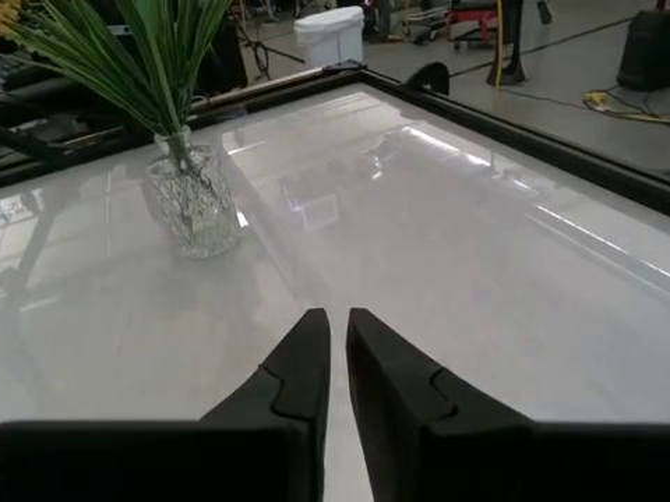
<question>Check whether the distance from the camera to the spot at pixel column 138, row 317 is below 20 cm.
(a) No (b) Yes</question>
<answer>(a)</answer>
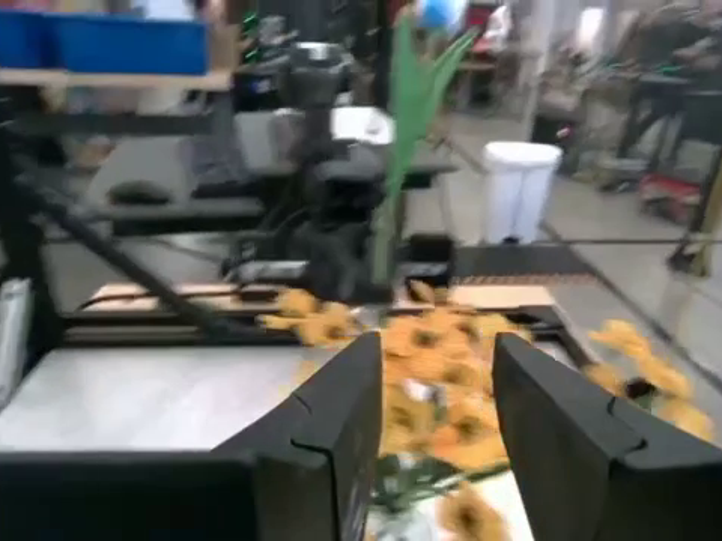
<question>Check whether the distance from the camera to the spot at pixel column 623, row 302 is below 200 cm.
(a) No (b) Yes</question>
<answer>(a)</answer>
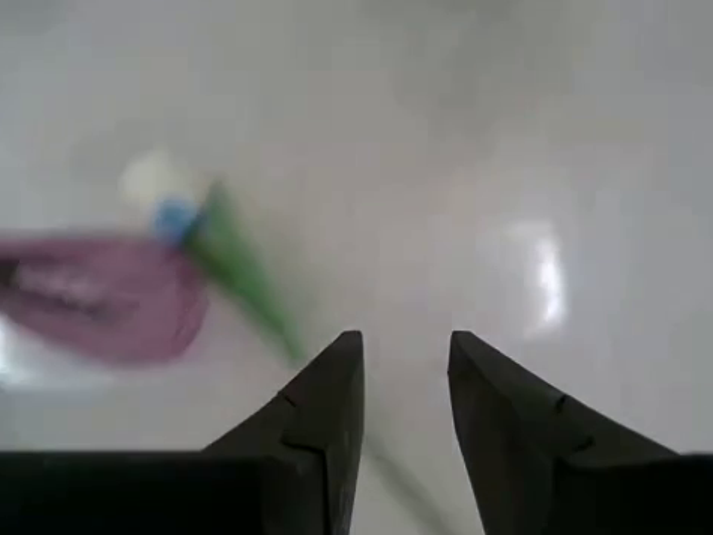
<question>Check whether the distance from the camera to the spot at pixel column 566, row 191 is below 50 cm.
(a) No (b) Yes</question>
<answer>(b)</answer>
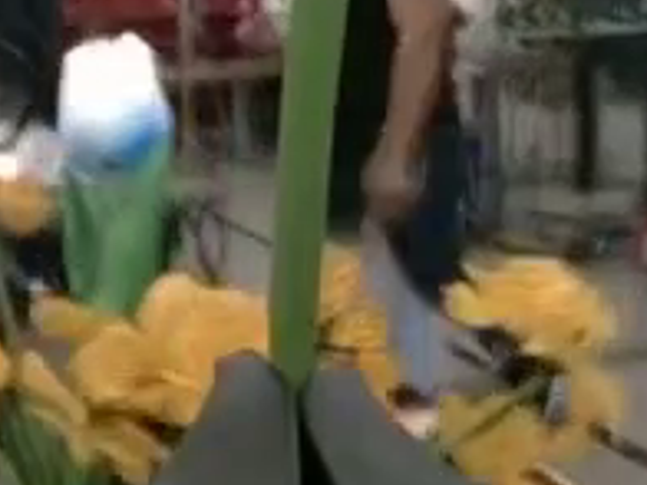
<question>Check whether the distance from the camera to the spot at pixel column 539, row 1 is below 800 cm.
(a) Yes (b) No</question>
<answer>(a)</answer>
